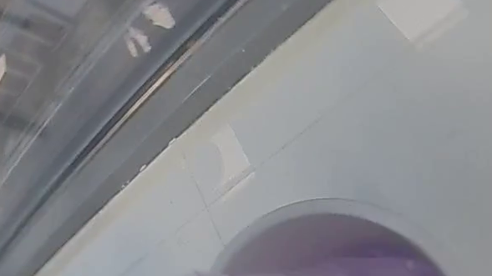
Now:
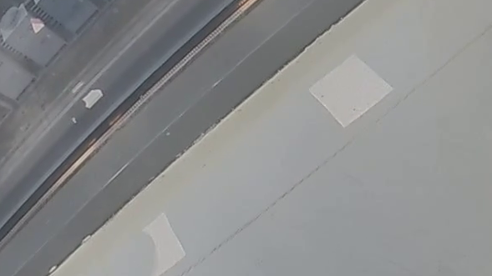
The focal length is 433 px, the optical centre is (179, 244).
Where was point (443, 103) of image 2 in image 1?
[475, 28]
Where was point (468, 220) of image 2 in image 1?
[490, 126]
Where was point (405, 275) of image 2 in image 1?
[436, 169]
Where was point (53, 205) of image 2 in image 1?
[145, 113]
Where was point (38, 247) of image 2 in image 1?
[132, 149]
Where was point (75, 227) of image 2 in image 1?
[164, 131]
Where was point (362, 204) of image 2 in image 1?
[403, 110]
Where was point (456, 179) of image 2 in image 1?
[482, 92]
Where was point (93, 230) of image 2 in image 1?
[179, 133]
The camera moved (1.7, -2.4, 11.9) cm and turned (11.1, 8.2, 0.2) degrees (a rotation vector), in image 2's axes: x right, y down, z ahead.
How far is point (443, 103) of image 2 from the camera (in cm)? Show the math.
Match in image 1: (475, 28)
Lens distortion: too large to triangulate
Depth by eye ≈ 37.4 cm
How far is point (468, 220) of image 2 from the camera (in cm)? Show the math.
Match in image 1: (490, 126)
Lens distortion: too large to triangulate
Depth by eye ≈ 35.3 cm
